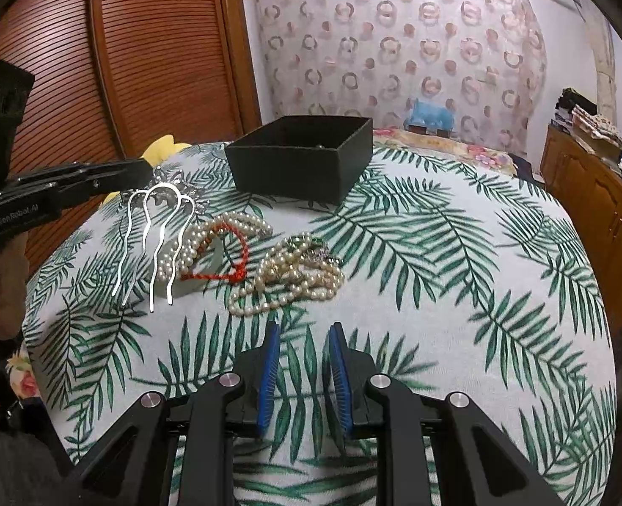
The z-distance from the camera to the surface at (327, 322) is 153 millimeters.
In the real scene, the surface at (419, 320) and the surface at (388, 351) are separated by 29 millimeters, point to point.
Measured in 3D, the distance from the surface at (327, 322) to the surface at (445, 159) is 292 millimeters.
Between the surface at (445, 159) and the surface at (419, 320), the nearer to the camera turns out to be the surface at (419, 320).
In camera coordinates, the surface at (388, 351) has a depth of 133 millimeters.
